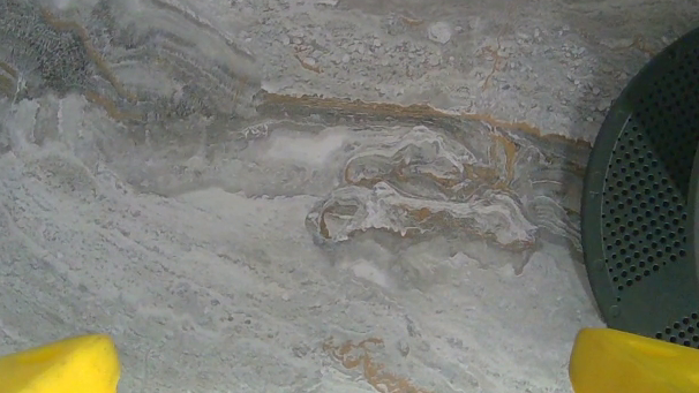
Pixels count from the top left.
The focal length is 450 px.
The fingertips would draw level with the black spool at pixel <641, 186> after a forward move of 4.5 inches.
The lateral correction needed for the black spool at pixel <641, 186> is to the right.
